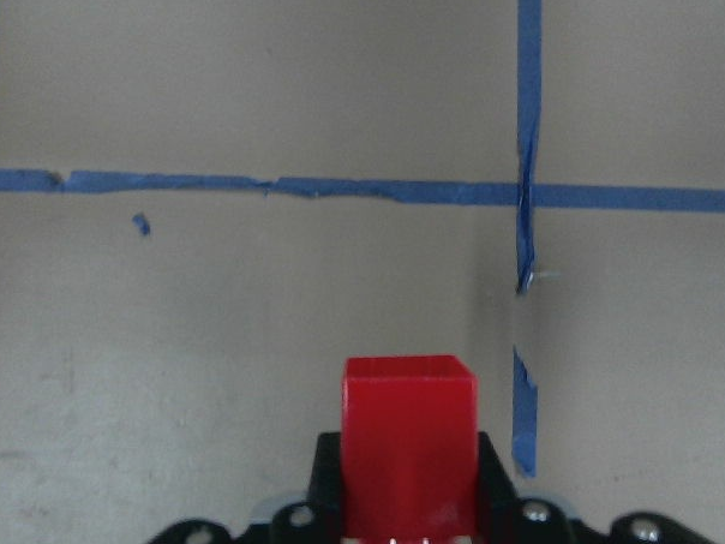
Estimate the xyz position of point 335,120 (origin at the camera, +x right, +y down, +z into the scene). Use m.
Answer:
(-0.013, -0.070, 0.259)

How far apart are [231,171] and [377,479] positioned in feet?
0.573

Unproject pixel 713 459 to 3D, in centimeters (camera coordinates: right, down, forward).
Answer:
(16.5, 8.8, 26.3)

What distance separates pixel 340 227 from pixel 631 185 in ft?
0.449

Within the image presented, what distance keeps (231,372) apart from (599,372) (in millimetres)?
172

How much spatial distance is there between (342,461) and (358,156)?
0.533ft

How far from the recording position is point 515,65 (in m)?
0.257

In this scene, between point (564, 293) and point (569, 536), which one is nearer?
point (569, 536)

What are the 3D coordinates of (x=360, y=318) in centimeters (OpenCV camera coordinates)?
(-0.1, 2.2, 26.1)

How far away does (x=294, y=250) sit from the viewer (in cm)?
26.1

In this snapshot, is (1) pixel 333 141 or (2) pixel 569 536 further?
(1) pixel 333 141

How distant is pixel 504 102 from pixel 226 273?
15.2 centimetres

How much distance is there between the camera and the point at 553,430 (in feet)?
0.860

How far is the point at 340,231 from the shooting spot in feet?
0.854

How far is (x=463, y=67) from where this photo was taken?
258 mm

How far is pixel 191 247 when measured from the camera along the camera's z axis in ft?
0.857

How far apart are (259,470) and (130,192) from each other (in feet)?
0.473

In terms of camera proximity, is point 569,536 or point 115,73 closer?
point 569,536

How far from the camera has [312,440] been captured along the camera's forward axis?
0.264 meters

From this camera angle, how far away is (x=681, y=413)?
0.860 feet

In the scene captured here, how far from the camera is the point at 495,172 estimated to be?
25.9 cm
